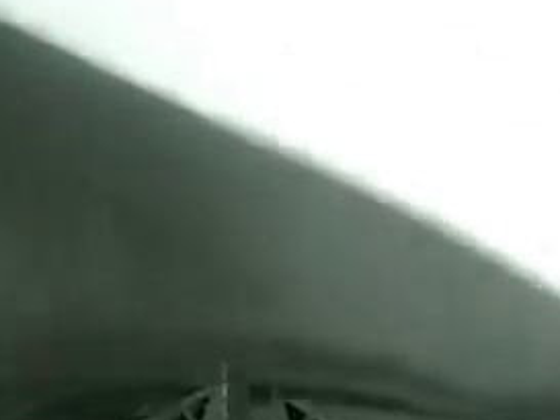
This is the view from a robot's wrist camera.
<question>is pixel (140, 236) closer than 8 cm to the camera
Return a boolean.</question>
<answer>False</answer>
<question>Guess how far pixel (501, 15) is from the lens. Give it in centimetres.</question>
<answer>About 16.3 cm</answer>
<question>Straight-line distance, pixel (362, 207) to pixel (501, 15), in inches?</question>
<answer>About 1.6 in</answer>
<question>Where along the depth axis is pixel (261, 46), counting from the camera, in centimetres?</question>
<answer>About 16.1 cm</answer>
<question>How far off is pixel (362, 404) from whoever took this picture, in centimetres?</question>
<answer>About 15.5 cm</answer>
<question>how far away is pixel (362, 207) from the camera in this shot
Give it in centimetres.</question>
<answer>About 15.9 cm</answer>
